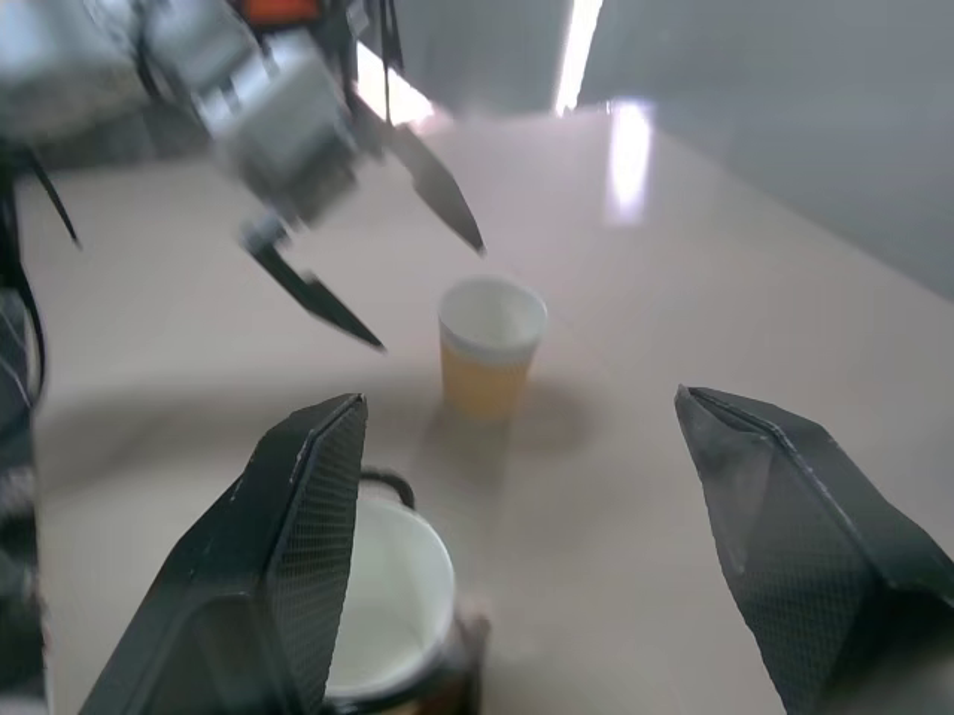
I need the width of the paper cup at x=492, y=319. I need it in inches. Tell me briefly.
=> Measured across, the paper cup at x=492, y=319 comes to 2.3 in.
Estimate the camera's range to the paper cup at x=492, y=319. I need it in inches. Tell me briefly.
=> The depth of the paper cup at x=492, y=319 is 15.1 in.
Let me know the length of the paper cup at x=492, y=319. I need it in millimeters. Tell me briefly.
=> In real life, the paper cup at x=492, y=319 is about 93 mm long.
